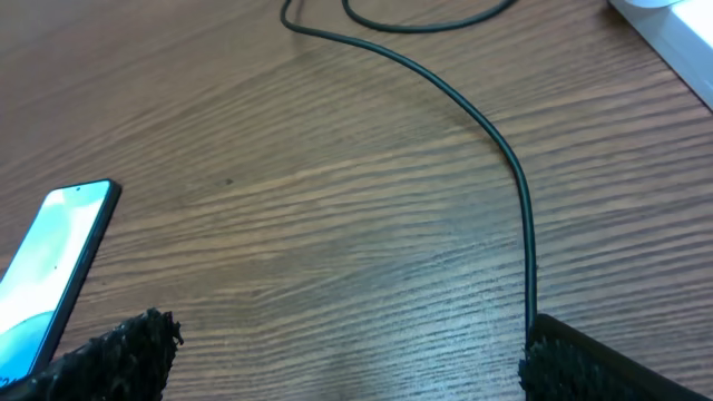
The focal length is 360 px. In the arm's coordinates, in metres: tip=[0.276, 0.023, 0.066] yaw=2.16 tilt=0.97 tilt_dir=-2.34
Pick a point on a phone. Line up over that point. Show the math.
Phone: pixel (40, 284)
Going straight down, the gripper lands at: (404, 359)
Error right in the image ≈ -0.249 m
Error up in the image ≈ 0.052 m
Image right, in the arm's axes = (cos(yaw), sin(yaw)) = (cos(2.16), sin(2.16)) = (-0.556, 0.831)
Image up, in the arm's axes = (-sin(yaw), cos(yaw)) = (-0.831, -0.556)
Move = error right × image right + error up × image up = -0.249 × (-0.556, 0.831) + 0.052 × (-0.831, -0.556) = (0.095, -0.236) m
Goal = tip + move = (0.276, 0.023) + (0.095, -0.236) = (0.371, -0.213) m
Length of the move = √(0.095² + (-0.236)²) = 0.254 m
Lined up before moving (within 0.02 m)? 0.254 ≥ 0.02, so no
